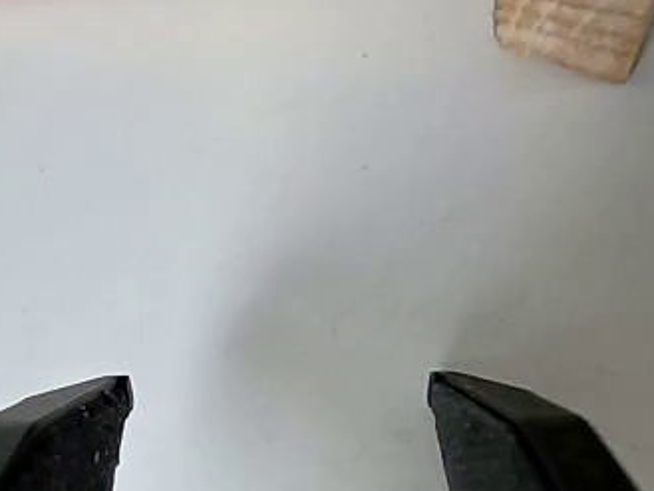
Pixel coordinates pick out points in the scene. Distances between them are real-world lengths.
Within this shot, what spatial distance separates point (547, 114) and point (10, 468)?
0.116 m

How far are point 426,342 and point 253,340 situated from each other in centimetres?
3.4

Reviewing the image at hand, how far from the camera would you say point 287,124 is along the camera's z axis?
15.1 centimetres

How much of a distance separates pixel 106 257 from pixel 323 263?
5.5 centimetres

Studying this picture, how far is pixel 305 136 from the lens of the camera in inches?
5.78

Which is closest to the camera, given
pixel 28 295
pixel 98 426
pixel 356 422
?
pixel 98 426

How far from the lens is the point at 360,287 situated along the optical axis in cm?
12.0

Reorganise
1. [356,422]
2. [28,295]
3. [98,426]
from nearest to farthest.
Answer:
1. [98,426]
2. [356,422]
3. [28,295]

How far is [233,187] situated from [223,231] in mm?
12

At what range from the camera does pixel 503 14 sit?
13.4 centimetres

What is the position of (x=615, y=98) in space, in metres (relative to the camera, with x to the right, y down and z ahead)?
(0.054, -0.027, 0.128)

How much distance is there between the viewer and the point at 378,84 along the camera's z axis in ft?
0.489

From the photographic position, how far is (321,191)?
0.448 ft

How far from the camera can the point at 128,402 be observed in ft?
0.286

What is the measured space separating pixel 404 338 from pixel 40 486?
6.8 cm

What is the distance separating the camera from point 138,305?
0.434 ft

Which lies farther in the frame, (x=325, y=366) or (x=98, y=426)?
(x=325, y=366)

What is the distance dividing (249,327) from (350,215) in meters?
0.032

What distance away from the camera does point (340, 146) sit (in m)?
0.142

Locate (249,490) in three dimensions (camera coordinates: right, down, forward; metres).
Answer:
(-0.014, 0.043, 0.101)

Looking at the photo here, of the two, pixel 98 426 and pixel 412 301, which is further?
pixel 412 301

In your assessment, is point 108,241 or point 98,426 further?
point 108,241

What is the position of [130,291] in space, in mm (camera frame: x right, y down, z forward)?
(-45, 10, 135)
